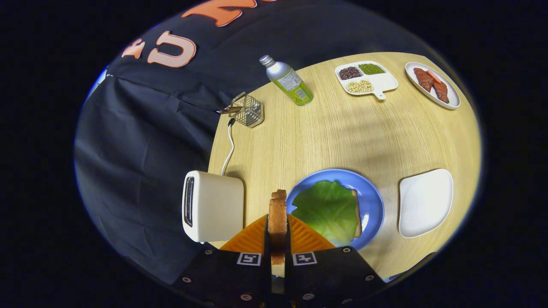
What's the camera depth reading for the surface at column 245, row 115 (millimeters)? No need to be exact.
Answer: Approximately 419 mm.
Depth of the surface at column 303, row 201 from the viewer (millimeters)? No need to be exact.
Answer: Approximately 272 mm.
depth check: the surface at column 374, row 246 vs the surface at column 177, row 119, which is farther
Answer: The surface at column 177, row 119.
